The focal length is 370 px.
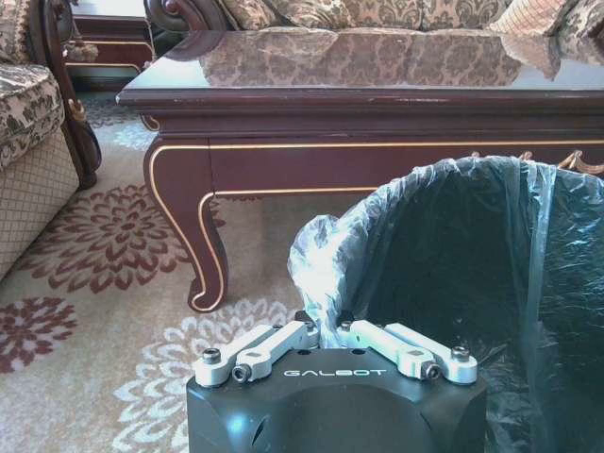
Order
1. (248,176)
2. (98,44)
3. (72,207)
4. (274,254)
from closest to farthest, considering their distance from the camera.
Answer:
1. (248,176)
2. (274,254)
3. (72,207)
4. (98,44)

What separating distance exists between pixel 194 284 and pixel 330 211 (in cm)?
57.0

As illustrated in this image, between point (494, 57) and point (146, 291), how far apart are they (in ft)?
3.486

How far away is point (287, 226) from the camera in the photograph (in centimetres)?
120.3

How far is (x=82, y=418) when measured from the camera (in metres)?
0.661

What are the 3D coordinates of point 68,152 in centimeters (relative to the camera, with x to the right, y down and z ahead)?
(-77.0, -26.0, 120.4)

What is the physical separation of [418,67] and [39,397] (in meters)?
0.996

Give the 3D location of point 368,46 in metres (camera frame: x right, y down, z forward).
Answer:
(0.178, -0.511, 1.020)

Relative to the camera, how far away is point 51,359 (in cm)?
76.1

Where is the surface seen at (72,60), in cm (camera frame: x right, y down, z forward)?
(-85.0, -62.7, 134.8)

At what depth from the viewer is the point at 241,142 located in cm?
65.9

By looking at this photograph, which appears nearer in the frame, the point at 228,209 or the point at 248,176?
the point at 248,176

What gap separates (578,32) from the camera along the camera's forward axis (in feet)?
5.708

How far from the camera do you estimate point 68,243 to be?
3.552 feet

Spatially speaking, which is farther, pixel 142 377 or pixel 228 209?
pixel 228 209

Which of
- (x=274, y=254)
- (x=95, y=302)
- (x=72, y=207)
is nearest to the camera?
(x=95, y=302)

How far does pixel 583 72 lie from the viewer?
2.612ft

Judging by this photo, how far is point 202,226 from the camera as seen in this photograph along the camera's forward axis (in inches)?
29.65

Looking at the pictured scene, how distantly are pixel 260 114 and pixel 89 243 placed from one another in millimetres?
759

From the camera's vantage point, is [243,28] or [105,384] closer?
[105,384]

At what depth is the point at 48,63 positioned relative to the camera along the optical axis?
106.4 cm

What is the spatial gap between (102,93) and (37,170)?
1.694 metres

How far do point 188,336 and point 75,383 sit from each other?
22.4 cm
